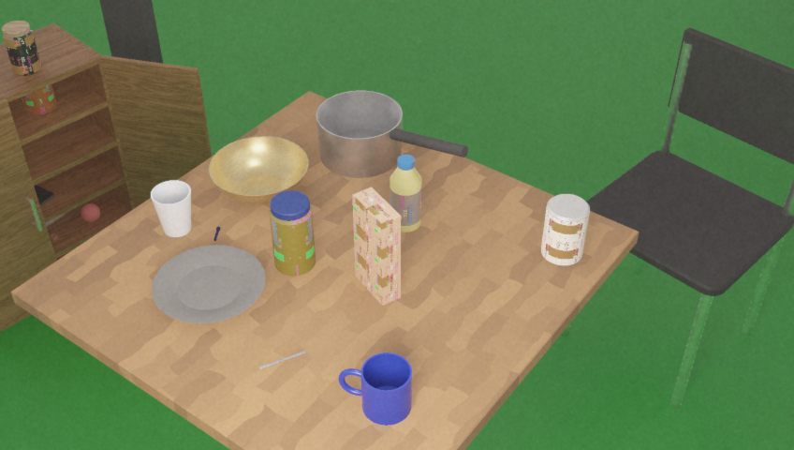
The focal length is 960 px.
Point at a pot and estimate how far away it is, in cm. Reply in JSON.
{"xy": [367, 123], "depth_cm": 200.6}
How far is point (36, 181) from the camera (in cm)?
271.2
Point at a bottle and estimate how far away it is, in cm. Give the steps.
Location: (406, 193)
Opposite edges: (389, 193), (420, 193)
Apparent size = 420 − 389 = 31 px
Real size ≈ 5.5 cm
Distance from the camera = focal length × real size ÷ apparent size = 960 × 5.5 ÷ 31 = 170.3 cm
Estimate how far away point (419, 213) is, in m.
1.77
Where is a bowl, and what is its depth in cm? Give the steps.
Location: (258, 169)
Opposite edges: (209, 170), (306, 170)
Apparent size = 306 − 209 = 97 px
Real size ≈ 18.5 cm
Distance from the camera = focal length × real size ÷ apparent size = 960 × 18.5 ÷ 97 = 183.1 cm
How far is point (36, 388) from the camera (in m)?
2.69
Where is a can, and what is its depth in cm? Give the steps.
Location: (565, 229)
Opposite edges: (559, 264), (570, 194)
Apparent size = √((570 − 559)² + (264 − 194)²) = 71 px
Real size ≈ 12.5 cm
Distance from the camera = focal length × real size ÷ apparent size = 960 × 12.5 ÷ 71 = 169.0 cm
